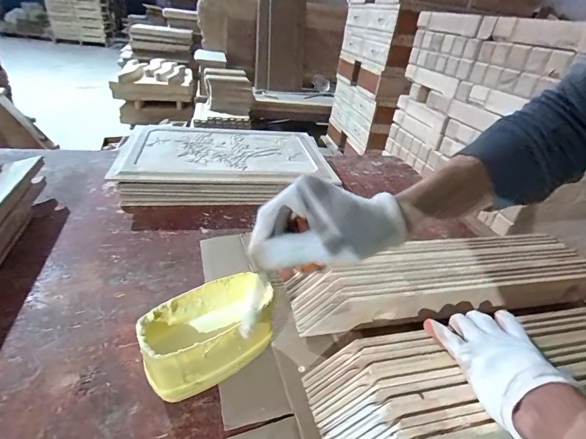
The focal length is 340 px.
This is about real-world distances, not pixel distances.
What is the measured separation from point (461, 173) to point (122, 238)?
0.546 meters

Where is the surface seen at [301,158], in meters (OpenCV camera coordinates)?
(0.020, -0.150, 0.843)

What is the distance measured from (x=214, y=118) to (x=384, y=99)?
1165 mm

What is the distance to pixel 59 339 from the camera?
1.375 ft

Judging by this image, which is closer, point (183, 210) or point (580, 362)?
point (580, 362)

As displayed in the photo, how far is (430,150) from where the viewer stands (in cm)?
165.4

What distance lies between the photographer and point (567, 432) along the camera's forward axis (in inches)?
9.59

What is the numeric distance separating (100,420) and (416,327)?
410 mm

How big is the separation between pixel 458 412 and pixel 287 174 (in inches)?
21.62

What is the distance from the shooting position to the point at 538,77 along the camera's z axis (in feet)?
3.699

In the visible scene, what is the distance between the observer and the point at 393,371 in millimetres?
360

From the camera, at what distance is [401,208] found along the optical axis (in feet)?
0.954

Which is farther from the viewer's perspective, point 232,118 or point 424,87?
point 232,118

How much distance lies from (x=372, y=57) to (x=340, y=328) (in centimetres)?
218.3

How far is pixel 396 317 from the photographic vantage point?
1.598 feet

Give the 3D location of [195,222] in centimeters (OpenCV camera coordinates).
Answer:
(-19.4, 0.5, 68.2)

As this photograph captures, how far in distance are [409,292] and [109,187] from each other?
63.4 centimetres

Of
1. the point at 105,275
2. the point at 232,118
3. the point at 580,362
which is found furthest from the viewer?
the point at 232,118

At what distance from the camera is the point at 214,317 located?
1.358 feet

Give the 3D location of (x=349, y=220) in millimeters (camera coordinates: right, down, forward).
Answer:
(46, 1, 275)

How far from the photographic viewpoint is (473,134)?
1.423 meters

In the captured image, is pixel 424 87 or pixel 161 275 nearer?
pixel 161 275

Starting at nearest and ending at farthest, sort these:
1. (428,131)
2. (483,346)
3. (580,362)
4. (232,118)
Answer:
1. (483,346)
2. (580,362)
3. (428,131)
4. (232,118)
